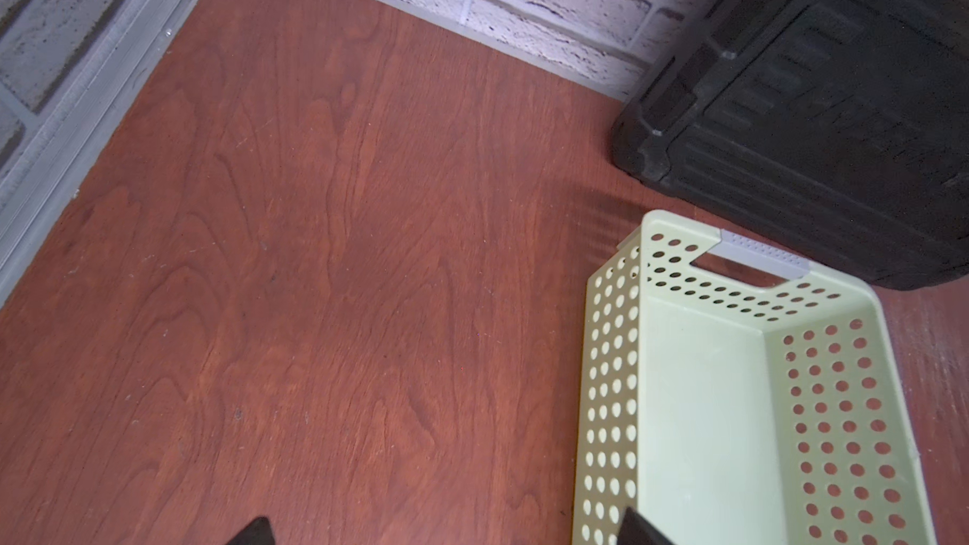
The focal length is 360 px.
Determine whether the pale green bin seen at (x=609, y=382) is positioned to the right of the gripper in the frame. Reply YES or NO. YES
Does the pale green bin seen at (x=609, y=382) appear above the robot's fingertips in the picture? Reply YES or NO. YES.
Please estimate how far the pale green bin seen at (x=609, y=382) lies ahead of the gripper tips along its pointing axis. I'd say 14.8 cm.
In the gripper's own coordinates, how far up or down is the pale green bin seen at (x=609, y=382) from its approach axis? The gripper should go 6.8 cm down.
